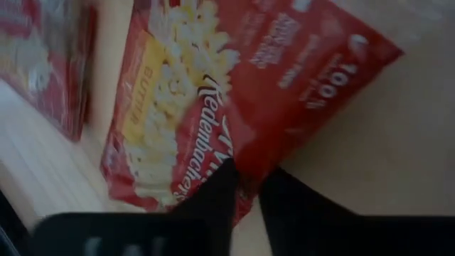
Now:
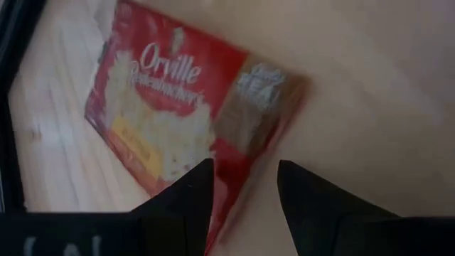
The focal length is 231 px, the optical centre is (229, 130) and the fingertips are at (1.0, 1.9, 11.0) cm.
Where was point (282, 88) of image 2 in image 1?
[71, 2]
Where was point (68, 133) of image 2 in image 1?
out of view
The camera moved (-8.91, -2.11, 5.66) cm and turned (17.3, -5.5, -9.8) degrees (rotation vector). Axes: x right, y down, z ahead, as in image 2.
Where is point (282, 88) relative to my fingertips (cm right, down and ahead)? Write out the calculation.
In image 1: (71, 2)
Lens distortion: small
Corrected for the turn = (71, 2) rotated by (-17.3, 5.5, 9.8) degrees = (132, 68)
Shift in x = 132 - 282 = -150 px
Pixels from centre = 132 - 229 = -97 px
Depth = (focal length · move right - pixels from centre · move ahead) / shift = (231 · (-8.91) - (-97) · 5.66) / (-150) = (-2058.21 - (-549.02)) / (-150) = -1509.19 / (-150) = 10.1 cm
Right of the camera = (x - centre x) · depth / focal length = (282 - 229) · 10.1 / 231 = 2.3 cm
Down from the camera = (y - centre y) · depth / focal length = (88 - 130) · 10.1 / 231 = -1.8 cm
From the fingertips = (right, down, depth) - fingertips = (2.3, -1.8, 10.1) - (1.0, 1.9, 11.0) = (1.3, -3.7, -0.9) cm
Between the fingers? no
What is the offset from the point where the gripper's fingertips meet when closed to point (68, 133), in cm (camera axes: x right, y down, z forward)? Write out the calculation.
In image 1: out of view, so can't triangulate
Depth ≈ 24.2 cm
Right of the camera = (x - centre x) · depth / focal length = (68 - 229) · 24.2 / 231 = -16.9 cm
Down from the camera = (y - centre y) · depth / focal length = (133 - 130) · 24.2 / 231 = 0.3 cm
From the fingertips = (right, down, depth) - fingertips = (-16.9, 0.3, 24.2) - (1.0, 1.9, 11.0) = (-17.9, -1.6, 13.2) cm
Between the fingers? no
